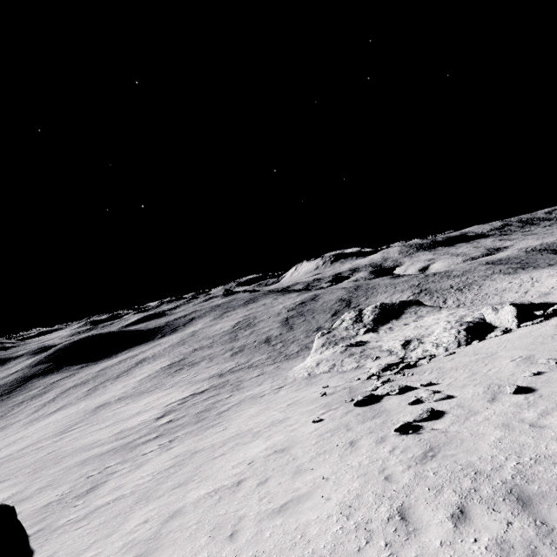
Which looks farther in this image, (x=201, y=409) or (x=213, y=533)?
(x=201, y=409)

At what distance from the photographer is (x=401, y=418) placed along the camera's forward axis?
10641mm

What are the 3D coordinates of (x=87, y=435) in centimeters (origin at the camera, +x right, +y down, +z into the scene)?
(-1917, 1577, 2795)

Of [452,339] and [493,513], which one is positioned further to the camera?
[452,339]

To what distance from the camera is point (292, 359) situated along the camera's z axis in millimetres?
42344

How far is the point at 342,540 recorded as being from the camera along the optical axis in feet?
18.2

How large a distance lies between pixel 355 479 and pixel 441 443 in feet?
8.84

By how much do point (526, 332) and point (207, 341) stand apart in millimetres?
72521

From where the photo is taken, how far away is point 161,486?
1161 centimetres

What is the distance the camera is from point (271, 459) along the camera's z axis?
10727 millimetres

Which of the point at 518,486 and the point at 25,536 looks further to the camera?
the point at 25,536

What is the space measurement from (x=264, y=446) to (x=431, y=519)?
8.36 m

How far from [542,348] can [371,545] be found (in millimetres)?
13477

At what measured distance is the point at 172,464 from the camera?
45.8 feet

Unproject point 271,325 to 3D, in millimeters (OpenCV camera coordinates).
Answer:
(-1806, 12884, 77062)

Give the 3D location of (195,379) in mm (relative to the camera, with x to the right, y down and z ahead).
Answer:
(-13355, 16152, 44750)

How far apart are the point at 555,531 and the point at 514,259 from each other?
97.7 meters

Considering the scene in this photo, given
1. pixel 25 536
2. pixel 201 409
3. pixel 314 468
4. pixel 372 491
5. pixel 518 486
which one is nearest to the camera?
pixel 518 486

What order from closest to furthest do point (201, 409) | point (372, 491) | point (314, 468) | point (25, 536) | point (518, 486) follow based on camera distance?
point (518, 486) < point (372, 491) < point (314, 468) < point (25, 536) < point (201, 409)

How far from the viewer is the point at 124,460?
56.2 feet

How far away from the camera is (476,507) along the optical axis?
5.31 metres

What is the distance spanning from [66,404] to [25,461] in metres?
44.1

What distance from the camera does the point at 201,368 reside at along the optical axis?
52188 millimetres
